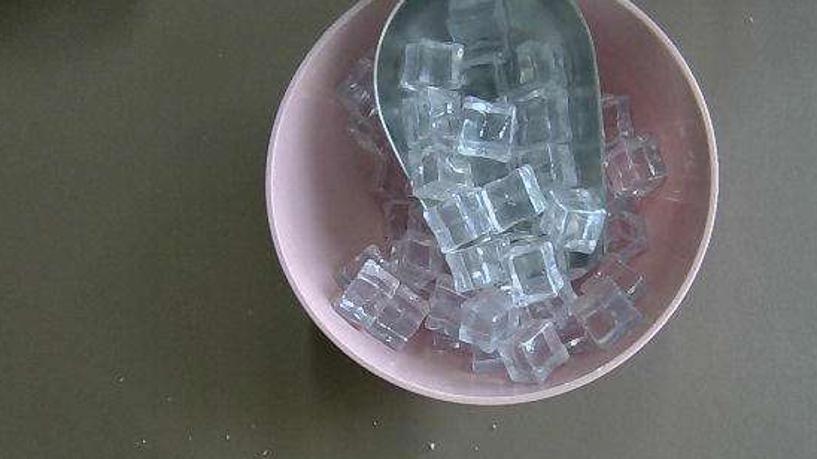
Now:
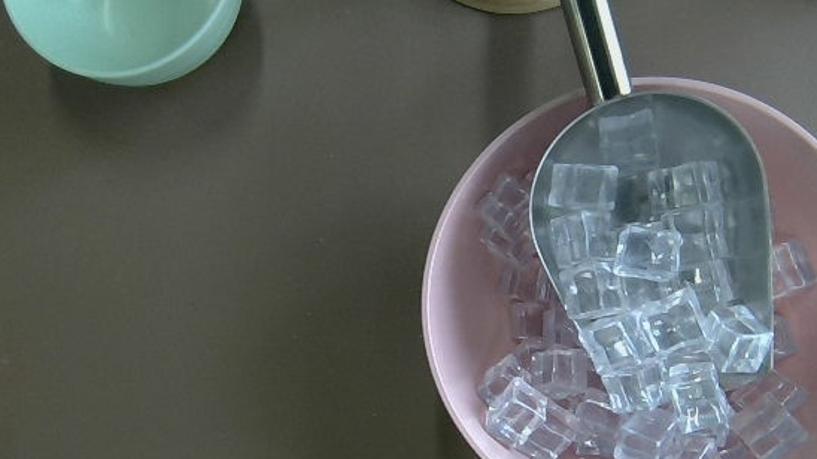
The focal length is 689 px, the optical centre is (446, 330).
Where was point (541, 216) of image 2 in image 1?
[392, 97]
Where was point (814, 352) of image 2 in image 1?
[661, 246]
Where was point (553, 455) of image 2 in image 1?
[405, 339]
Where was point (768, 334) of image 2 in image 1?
[601, 212]
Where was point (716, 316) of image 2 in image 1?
[553, 195]
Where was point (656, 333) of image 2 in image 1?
[495, 209]
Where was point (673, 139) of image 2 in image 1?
[518, 20]
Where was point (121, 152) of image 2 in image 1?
[12, 46]
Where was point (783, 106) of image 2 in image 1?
[661, 22]
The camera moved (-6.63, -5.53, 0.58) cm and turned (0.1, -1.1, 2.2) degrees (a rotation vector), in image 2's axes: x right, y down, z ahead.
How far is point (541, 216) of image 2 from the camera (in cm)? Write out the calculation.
Same point in image 1: (392, 97)
Lens distortion: small
With the camera's turn undone = (392, 97) rotated by (-0.1, 1.1, -2.2) degrees = (396, 101)
Parallax in x = 396 − 541 = -145 px
Pixels from centre = 396 − 446 = -50 px
Depth = (focal length × move right − pixels from centre × move ahead) / parallax = (689 × (-6.63) − (-50) × 0.58) / (-145) = (-4568.07 − (-29)) / (-145) = -4539.07 / (-145) = 31.3 cm
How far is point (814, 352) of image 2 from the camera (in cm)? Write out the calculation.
Same point in image 1: (661, 246)
Lens distortion: small
With the camera's turn undone = (661, 246) rotated by (-0.1, 1.1, -2.2) degrees = (672, 238)
Parallax in x = 672 − 814 = -142 px
Pixels from centre = 672 − 446 = 226 px
Depth = (focal length × move right − pixels from centre × move ahead) / parallax = (689 × (-6.63) − 226 × 0.58) / (-142) = (-4568.07 − 131.08) / (-142) = -4699.15 / (-142) = 33.1 cm
